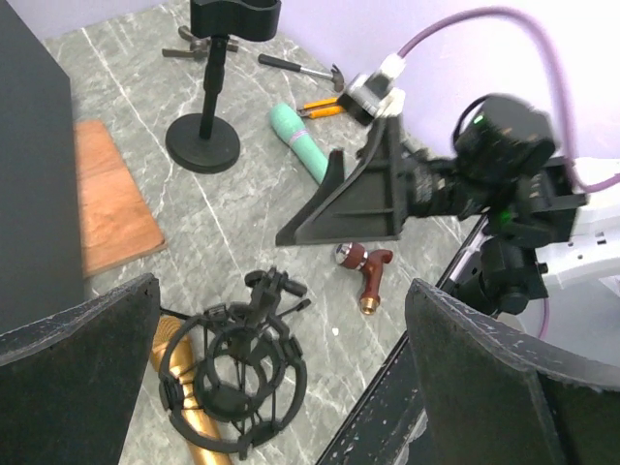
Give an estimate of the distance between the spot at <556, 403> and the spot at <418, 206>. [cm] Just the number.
33.2
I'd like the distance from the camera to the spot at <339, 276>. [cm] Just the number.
58.4
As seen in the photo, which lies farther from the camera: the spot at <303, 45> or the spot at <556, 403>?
spot at <303, 45>
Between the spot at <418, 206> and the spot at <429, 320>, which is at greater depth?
spot at <418, 206>
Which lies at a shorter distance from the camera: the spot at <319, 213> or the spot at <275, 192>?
spot at <319, 213>
